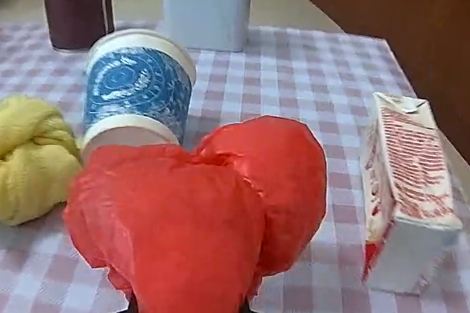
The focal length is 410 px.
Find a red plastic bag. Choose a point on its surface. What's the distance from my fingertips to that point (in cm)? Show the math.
Where the fingertips would meet: pixel (188, 290), depth ≈ 12.9 cm
Red plastic bag: pixel (185, 230), depth ≈ 10.4 cm
Forward = object depth - fingertip depth = 10.4 - 12.9 = -2.5 cm
Right of the fingertips ≈ -0.1 cm
Down from the fingertips ≈ -2.3 cm
Distance = sqrt(forward^2 + right^2 + down^2) = sqrt((-2.5)^2 + (-0.1)^2 + (-2.3)^2) = 3.4 cm
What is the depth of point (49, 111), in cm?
21.8
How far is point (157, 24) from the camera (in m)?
0.43
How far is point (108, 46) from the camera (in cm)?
24.2
